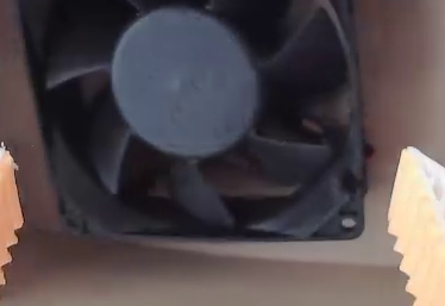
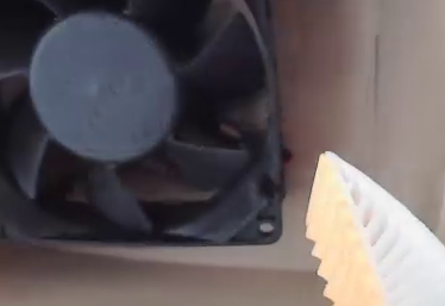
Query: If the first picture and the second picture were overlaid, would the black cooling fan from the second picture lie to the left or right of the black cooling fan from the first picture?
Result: left
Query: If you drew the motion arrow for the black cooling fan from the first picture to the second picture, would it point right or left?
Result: left
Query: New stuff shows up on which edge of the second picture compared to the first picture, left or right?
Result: right
